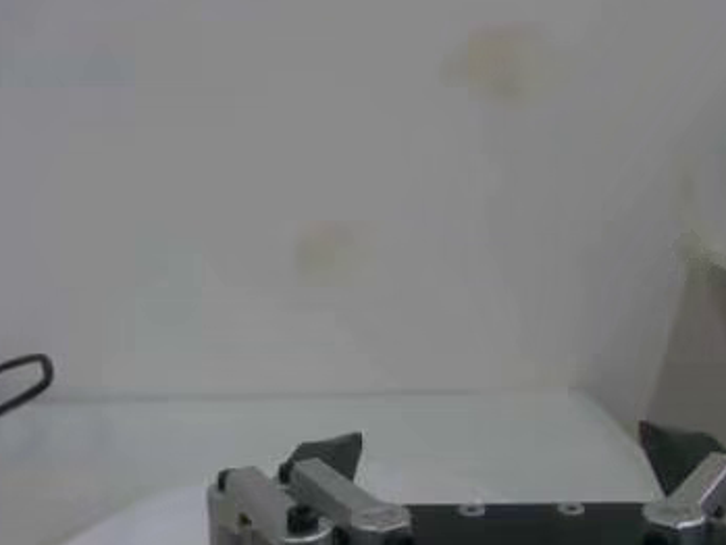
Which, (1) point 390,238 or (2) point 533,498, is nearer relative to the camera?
(2) point 533,498

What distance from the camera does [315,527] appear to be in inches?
5.90

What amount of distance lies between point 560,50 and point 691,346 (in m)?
0.344

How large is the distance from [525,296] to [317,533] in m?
0.553

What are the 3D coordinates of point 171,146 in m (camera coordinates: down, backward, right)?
(-0.107, -0.617, -0.160)

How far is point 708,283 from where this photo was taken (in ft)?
2.246

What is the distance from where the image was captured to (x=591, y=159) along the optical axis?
25.33 inches

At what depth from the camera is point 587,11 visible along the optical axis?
2.004 feet

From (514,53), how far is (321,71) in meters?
0.175

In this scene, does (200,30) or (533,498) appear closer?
(533,498)

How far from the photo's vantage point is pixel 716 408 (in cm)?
72.0

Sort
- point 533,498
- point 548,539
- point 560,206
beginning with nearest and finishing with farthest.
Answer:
point 548,539
point 533,498
point 560,206

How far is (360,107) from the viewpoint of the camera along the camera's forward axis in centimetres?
61.8

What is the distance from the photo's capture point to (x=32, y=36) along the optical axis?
59.1cm

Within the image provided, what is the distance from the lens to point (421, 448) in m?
0.569

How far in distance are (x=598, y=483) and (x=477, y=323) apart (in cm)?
21.0

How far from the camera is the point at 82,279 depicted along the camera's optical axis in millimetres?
638

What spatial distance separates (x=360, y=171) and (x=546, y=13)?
22.2 cm

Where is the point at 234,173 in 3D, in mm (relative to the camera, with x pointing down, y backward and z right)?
(-86, -625, -110)

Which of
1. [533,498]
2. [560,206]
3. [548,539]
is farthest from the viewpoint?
[560,206]

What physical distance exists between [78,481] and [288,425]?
0.165 metres

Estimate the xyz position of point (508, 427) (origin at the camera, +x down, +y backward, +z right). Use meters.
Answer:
(0.141, -0.609, 0.132)

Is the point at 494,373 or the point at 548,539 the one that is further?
the point at 494,373
